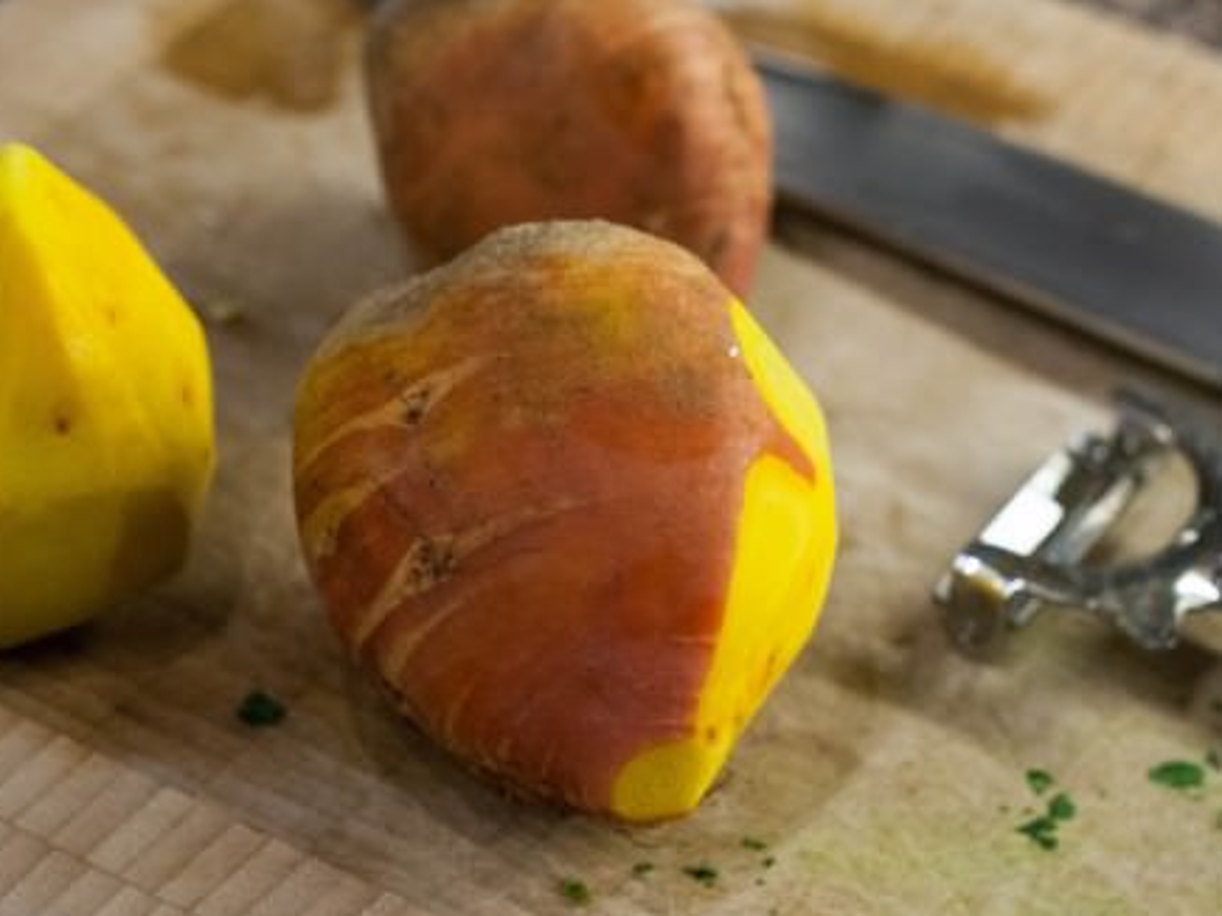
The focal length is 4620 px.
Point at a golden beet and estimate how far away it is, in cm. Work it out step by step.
Pixel: (568, 509)
Edges: (462, 257), (692, 807)
Span in the image = √((692 − 462)² + (807 − 257)²) = 596 px
True span ≈ 8.0 cm
Distance from the camera = focal length × true span ÷ span in the image = 4620 × 8.0 ÷ 596 = 62.0 cm
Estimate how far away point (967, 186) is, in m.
0.760
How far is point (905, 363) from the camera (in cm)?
73.7
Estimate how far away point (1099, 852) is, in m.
0.649
